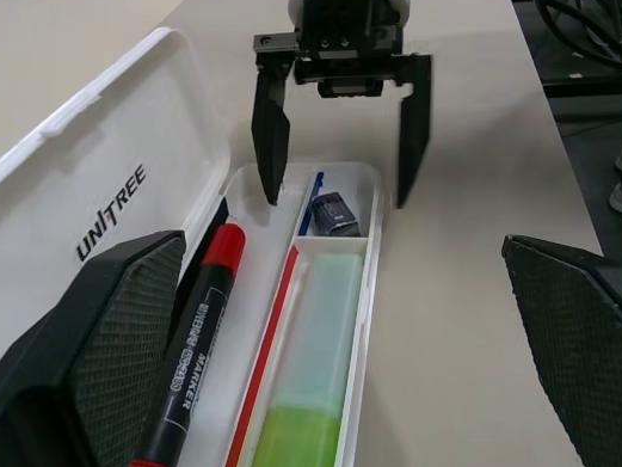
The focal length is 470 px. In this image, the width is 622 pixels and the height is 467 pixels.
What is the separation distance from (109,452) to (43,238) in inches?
3.87

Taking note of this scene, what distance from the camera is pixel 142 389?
0.256ft

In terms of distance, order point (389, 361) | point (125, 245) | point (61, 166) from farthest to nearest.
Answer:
point (389, 361), point (61, 166), point (125, 245)

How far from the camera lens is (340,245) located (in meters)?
0.213

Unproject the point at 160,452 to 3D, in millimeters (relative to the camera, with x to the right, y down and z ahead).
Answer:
(-48, 70, 151)

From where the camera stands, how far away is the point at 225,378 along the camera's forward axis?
183 mm

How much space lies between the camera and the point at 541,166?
253mm

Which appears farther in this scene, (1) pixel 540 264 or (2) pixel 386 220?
(2) pixel 386 220

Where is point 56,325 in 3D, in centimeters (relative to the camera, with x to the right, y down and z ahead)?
(-3.4, 1.2, 6.4)

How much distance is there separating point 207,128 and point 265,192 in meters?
0.045

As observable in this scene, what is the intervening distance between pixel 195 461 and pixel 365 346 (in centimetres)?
7.2

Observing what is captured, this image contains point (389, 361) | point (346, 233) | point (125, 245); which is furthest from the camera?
point (346, 233)

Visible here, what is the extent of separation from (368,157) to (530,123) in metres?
0.104

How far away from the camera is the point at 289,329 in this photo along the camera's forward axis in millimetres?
193

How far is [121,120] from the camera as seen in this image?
17.8cm

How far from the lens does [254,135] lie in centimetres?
23.9

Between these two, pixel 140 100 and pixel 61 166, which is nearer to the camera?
pixel 61 166

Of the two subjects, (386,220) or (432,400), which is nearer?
(432,400)

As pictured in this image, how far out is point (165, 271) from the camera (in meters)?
0.090

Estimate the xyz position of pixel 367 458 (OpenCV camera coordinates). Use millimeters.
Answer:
(19, 75, 158)

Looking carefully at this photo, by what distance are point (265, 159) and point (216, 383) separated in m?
0.111

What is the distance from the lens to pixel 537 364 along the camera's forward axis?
0.090m

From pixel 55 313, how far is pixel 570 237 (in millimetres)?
215
